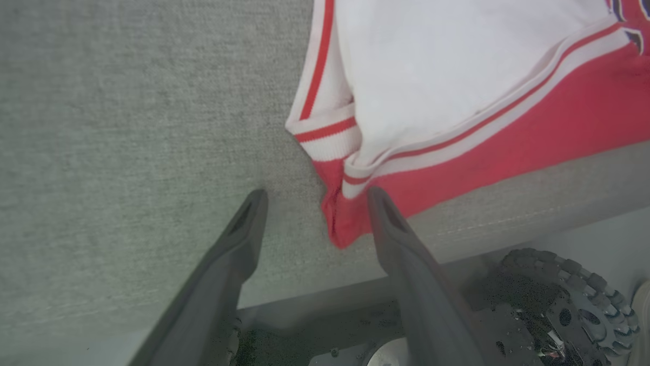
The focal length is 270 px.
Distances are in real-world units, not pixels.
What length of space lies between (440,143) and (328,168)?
53mm

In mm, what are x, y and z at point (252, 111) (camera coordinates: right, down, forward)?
(-28, -28, 102)

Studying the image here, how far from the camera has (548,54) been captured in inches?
4.71

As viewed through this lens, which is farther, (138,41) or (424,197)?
(424,197)

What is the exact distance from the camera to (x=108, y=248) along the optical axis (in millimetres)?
98

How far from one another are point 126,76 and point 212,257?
0.236ft

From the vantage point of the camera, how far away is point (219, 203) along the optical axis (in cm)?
10.4

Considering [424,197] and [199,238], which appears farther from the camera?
[424,197]

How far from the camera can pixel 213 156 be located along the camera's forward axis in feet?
0.330

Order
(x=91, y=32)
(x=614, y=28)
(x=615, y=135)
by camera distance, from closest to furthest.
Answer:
(x=91, y=32), (x=614, y=28), (x=615, y=135)

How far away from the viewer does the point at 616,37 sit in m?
0.117

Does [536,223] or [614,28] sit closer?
[614,28]

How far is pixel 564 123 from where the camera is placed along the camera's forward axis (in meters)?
0.133

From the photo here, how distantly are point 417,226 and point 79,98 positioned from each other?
0.148 meters

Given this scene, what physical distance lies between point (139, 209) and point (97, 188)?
0.015m

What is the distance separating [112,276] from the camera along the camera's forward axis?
3.99 inches

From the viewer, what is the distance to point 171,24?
0.093 m

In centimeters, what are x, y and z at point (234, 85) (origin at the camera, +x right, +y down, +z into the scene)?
(-3.4, -3.7, 10.0)

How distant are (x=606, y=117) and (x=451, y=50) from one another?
0.111 metres

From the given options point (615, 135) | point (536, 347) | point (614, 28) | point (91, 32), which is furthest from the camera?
point (536, 347)

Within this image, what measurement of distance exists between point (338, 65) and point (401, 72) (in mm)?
26

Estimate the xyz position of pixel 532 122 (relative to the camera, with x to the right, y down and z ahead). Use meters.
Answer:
(0.104, -0.031, 0.128)

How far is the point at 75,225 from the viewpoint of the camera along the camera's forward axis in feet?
0.309
